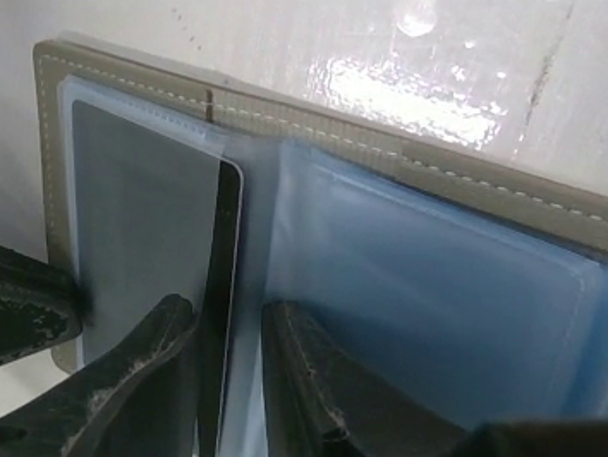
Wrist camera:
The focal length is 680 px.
Q: the spot at (572, 95) further than 22 centimetres from cam
Return a boolean.
A: False
Q: the spot at (438, 303) further than 20 centimetres from cam
Return a boolean.
A: False
Q: the spot at (583, 210) further than 21 centimetres from cam
Return a boolean.
A: False
Q: the spot at (38, 272) further than 40 centimetres from cam
Return a boolean.
A: False
Q: the spot at (565, 170) further than 6 centimetres from cam
Return a boolean.
A: True
Q: the spot at (304, 86) further than 10 centimetres from cam
Return a boolean.
A: True
Q: Depth reading at the spot at (91, 433) in cm?
A: 7 centimetres
